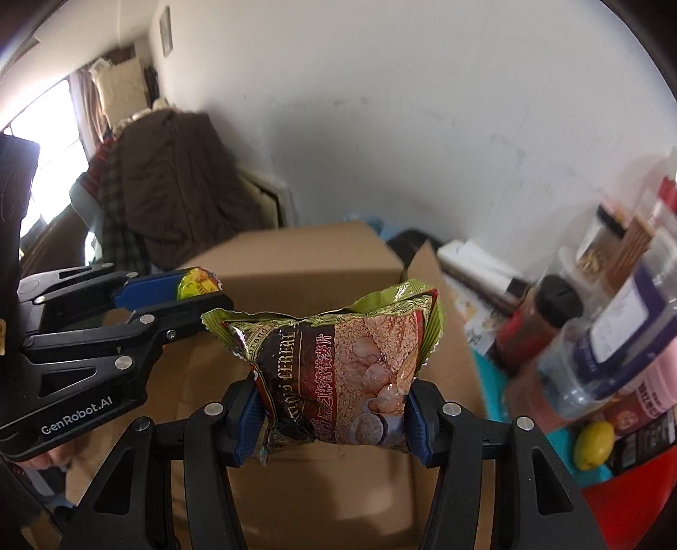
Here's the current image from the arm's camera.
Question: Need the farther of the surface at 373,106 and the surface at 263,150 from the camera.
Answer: The surface at 263,150

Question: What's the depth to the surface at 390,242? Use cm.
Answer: 40.8cm

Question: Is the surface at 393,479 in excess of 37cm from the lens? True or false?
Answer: False

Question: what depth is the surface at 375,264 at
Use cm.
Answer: 21.7cm

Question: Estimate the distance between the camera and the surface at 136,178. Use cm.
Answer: 45.2cm

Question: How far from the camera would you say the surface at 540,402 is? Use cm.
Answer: 15.2cm

